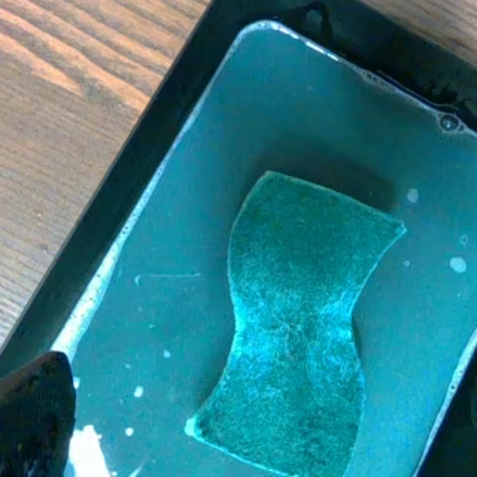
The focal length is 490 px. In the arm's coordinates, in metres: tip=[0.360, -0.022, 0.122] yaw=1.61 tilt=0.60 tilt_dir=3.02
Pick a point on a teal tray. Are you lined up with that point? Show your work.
Teal tray: at (167, 224)
Spot straight below the gripper: (243, 325)
Error right in the picture ≈ -0.034 m
Error up in the picture ≈ 0.043 m
Picture right, in the arm's axes = (cos(yaw), sin(yaw)) = (cos(1.61), sin(1.61)) = (-0.039, 0.999)
Picture up, in the arm's axes = (-sin(yaw), cos(yaw)) = (-0.999, -0.039)
Move = error right × picture right + error up × picture up = -0.034 × (-0.039, 0.999) + 0.043 × (-0.999, -0.039) = (-0.042, -0.036) m
New position = tip + move = (0.360, -0.022) + (-0.042, -0.036) = (0.318, -0.058) m
Length of the move = √((-0.042)² + (-0.036)²) = 0.055 m
Lined up (within 0.02 m)? 0.055 ≥ 0.02, so no
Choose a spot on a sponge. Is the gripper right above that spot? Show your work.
Sponge: at (301, 312)
Spot straight below the gripper: (243, 325)
Error right in the picture ≈ 0.023 m
Error up in the picture ≈ 0.006 m
Picture right, in the arm's axes = (cos(yaw), sin(yaw)) = (cos(1.61), sin(1.61)) = (-0.039, 0.999)
Picture up, in the arm's axes = (-sin(yaw), cos(yaw)) = (-0.999, -0.039)
Move = error right × picture right + error up × picture up = 0.023 × (-0.039, 0.999) + 0.006 × (-0.999, -0.039) = (-0.007, 0.023) m
New position = tip + move = (0.360, -0.022) + (-0.007, 0.023) = (0.353, 0.001) m
Length of the move = √((-0.007)² + 0.023²) = 0.024 m
Lined up (within 0.02 m)? 0.024 ≥ 0.02, so no
